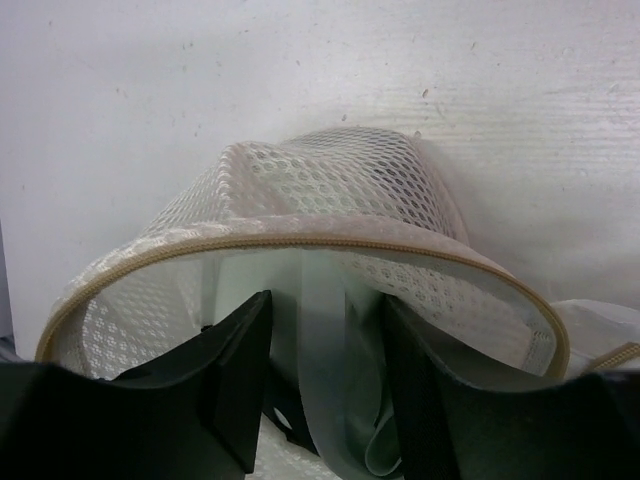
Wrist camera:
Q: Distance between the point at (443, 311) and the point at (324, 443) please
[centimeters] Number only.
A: 6.3
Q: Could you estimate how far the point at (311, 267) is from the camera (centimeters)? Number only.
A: 12.7
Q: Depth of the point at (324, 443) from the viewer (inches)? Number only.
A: 5.5
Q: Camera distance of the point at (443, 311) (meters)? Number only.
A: 0.128
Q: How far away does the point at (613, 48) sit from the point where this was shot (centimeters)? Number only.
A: 14.3
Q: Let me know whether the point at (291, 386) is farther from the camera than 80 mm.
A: Yes
